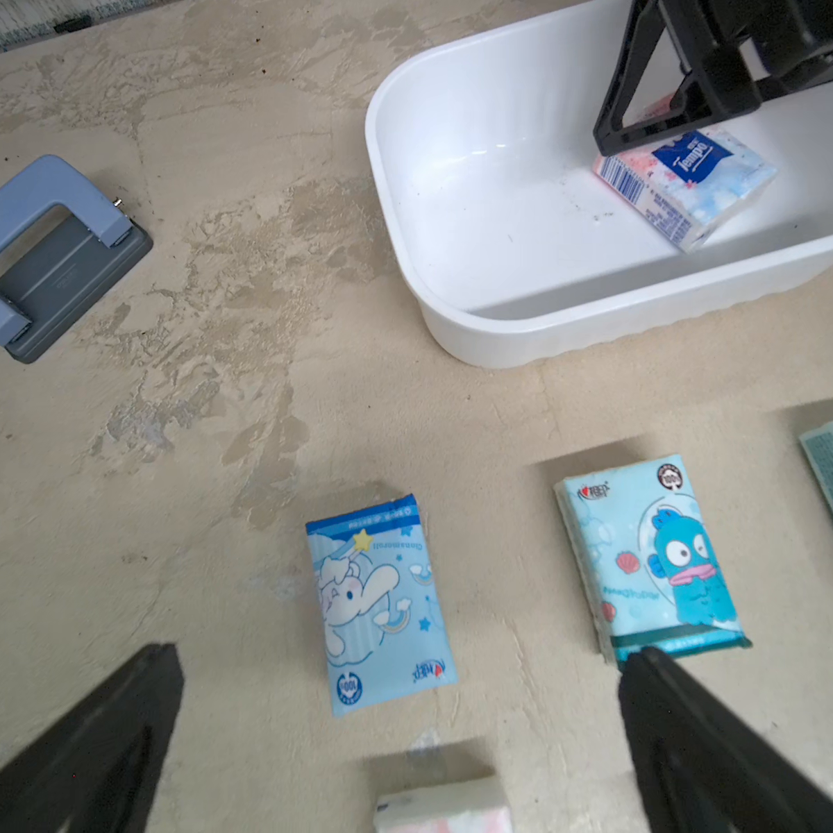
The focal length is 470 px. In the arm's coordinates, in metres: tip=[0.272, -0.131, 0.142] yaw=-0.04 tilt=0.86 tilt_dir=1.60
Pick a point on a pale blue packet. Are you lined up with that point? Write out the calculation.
Pale blue packet: at (386, 637)
Spot straight below the gripper: (424, 637)
Error right in the image ≈ -0.015 m
Error up in the image ≈ -0.001 m
Image right, in the arm's axes = (cos(yaw), sin(yaw)) = (cos(-0.04), sin(-0.04)) = (0.999, -0.040)
Image up, in the arm's axes = (-sin(yaw), cos(yaw)) = (0.040, 0.999)
Move = error right · image right + error up · image up = -0.015 · (0.999, -0.040) + (-0.001) · (0.040, 0.999) = (-0.015, 0.000) m
New position = tip + move = (0.272, -0.131) + (-0.015, 0.000) = (0.257, -0.131) m
Length of the move = √((-0.015)² + 0.000²) = 0.015 m
Lined up (within 0.02 m)? 0.015 < 0.02, so yes
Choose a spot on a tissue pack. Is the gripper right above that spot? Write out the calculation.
Tissue pack: at (659, 597)
Spot straight below the gripper: (424, 637)
Error right in the image ≈ 0.092 m
Error up in the image ≈ 0.014 m
Image right, in the arm's axes = (cos(yaw), sin(yaw)) = (cos(-0.04), sin(-0.04)) = (0.999, -0.040)
Image up, in the arm's axes = (-sin(yaw), cos(yaw)) = (0.040, 0.999)
Move = error right · image right + error up · image up = 0.092 · (0.999, -0.040) + 0.014 · (0.040, 0.999) = (0.092, 0.010) m
New position = tip + move = (0.272, -0.131) + (0.092, 0.010) = (0.364, -0.121) m
Length of the move = √(0.092² + 0.010²) = 0.093 m
Lined up (within 0.02 m)? 0.093 ≥ 0.02, so no
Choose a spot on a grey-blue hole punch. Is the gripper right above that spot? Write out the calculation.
Grey-blue hole punch: at (20, 310)
Spot straight below the gripper: (424, 637)
Error right in the image ≈ -0.237 m
Error up in the image ≈ 0.163 m
Image right, in the arm's axes = (cos(yaw), sin(yaw)) = (cos(-0.04), sin(-0.04)) = (0.999, -0.040)
Image up, in the arm's axes = (-sin(yaw), cos(yaw)) = (0.040, 0.999)
Move = error right · image right + error up · image up = -0.237 · (0.999, -0.040) + 0.163 · (0.040, 0.999) = (-0.230, 0.172) m
New position = tip + move = (0.272, -0.131) + (-0.230, 0.172) = (0.042, 0.041) m
Length of the move = √((-0.230)² + 0.172²) = 0.287 m
Lined up (within 0.02 m)? 0.287 ≥ 0.02, so no
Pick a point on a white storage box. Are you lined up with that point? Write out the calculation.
White storage box: at (539, 270)
Spot straight below the gripper: (424, 637)
Error right in the image ≈ 0.066 m
Error up in the image ≈ 0.174 m
Image right, in the arm's axes = (cos(yaw), sin(yaw)) = (cos(-0.04), sin(-0.04)) = (0.999, -0.040)
Image up, in the arm's axes = (-sin(yaw), cos(yaw)) = (0.040, 0.999)
Move = error right · image right + error up · image up = 0.066 · (0.999, -0.040) + 0.174 · (0.040, 0.999) = (0.073, 0.171) m
New position = tip + move = (0.272, -0.131) + (0.073, 0.171) = (0.345, 0.040) m
Length of the move = √(0.073² + 0.171²) = 0.186 m
Lined up (within 0.02 m)? 0.186 ≥ 0.02, so no
